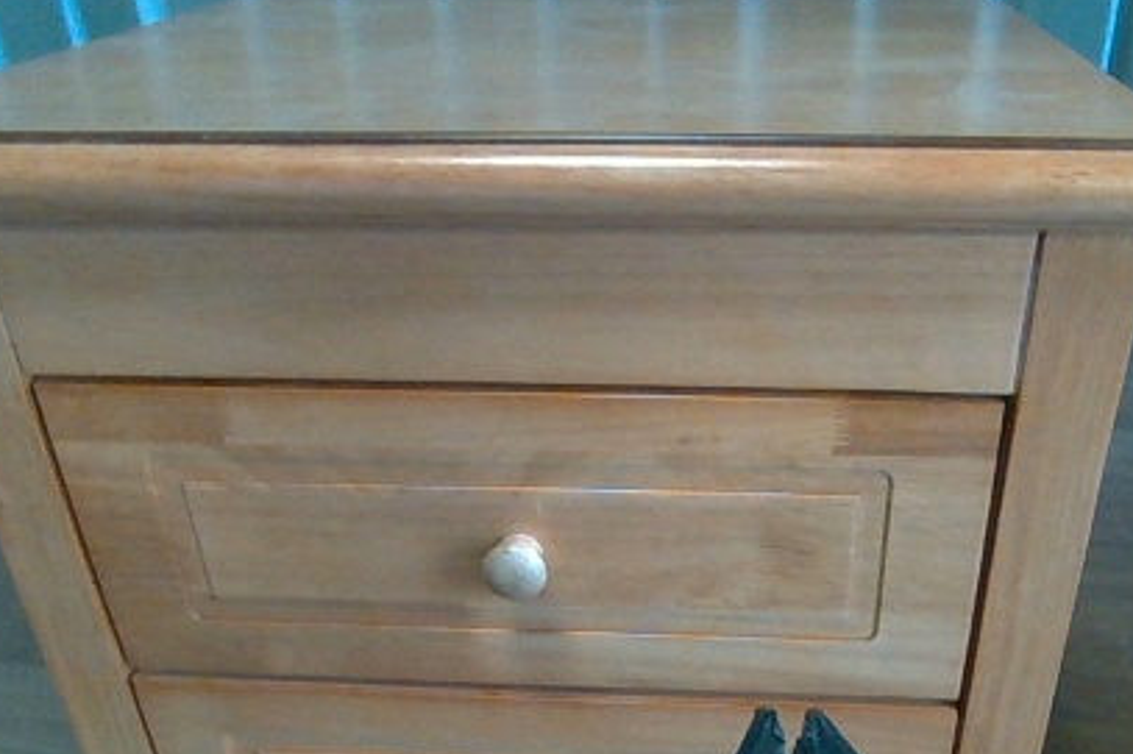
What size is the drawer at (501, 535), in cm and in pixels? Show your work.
Actual size ≈ 36.2 cm
Opposite edges: (80, 522), (982, 551)
Apparent size = sqrt((982 - 80)^2 + (551 - 522)^2) = 902 px
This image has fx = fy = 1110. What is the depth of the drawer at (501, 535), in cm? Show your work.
Depth = focal length * actual size / apparent size = 1110 * 36.2 / 902 = 44.5 cm
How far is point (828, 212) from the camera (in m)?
0.354
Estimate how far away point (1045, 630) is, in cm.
44.4
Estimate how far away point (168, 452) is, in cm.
43.2
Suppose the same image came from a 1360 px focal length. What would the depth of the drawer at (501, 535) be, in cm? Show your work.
Depth = focal length * actual size / apparent size = 1360 * 36.2 / 902 = 54.6 cm
